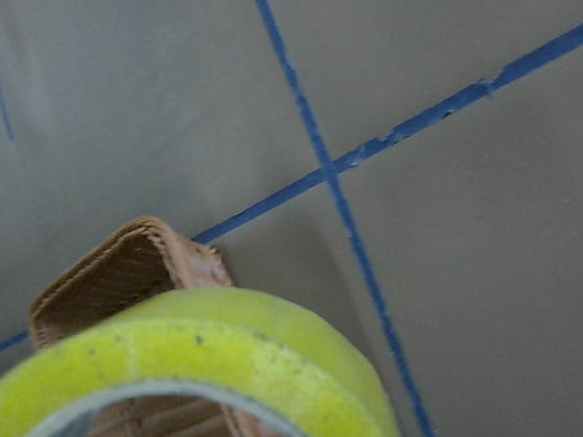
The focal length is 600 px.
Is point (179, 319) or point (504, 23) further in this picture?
point (504, 23)

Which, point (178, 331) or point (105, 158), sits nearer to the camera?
point (178, 331)

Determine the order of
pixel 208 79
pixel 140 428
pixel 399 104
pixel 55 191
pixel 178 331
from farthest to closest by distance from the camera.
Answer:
pixel 55 191, pixel 140 428, pixel 208 79, pixel 399 104, pixel 178 331

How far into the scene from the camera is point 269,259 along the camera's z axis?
464 mm

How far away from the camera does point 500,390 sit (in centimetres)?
35.3

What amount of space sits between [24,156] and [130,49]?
23.1 centimetres

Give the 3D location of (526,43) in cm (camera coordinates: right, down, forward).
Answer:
(12.9, -9.6, 31.7)

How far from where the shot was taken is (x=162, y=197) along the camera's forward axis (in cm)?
54.0

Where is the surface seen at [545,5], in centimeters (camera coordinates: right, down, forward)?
(13.6, -11.4, 30.8)

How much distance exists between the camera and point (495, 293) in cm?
34.8

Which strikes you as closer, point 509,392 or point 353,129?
point 509,392

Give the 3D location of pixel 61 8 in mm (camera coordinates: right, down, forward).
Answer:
(-232, -213, 613)

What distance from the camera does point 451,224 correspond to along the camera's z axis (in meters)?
0.360

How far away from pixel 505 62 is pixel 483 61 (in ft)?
0.043

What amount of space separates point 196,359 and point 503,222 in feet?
0.880

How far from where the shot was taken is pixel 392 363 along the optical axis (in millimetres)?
401

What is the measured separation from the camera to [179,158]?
51.9 cm

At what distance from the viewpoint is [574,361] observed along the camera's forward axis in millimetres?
323

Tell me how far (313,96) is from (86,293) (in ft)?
0.929

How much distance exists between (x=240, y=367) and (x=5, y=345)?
758 millimetres

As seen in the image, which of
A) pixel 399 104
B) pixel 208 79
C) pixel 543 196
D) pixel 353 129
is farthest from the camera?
pixel 208 79

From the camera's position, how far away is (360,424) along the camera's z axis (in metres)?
0.109

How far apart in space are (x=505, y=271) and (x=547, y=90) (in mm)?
105
